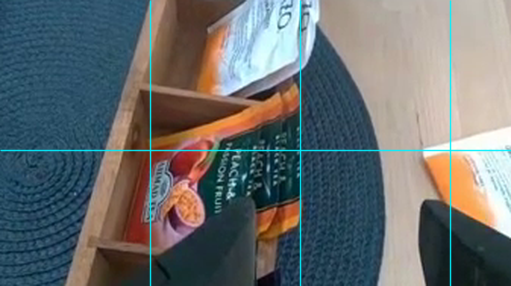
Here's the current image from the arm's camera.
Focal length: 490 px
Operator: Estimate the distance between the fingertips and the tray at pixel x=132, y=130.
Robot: 14.5 cm
